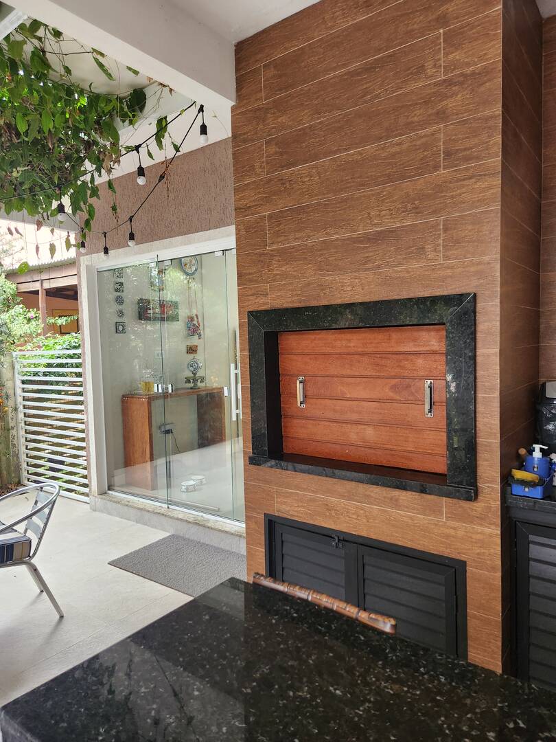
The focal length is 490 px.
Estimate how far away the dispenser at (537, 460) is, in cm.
194.7
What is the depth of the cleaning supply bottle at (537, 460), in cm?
194.7
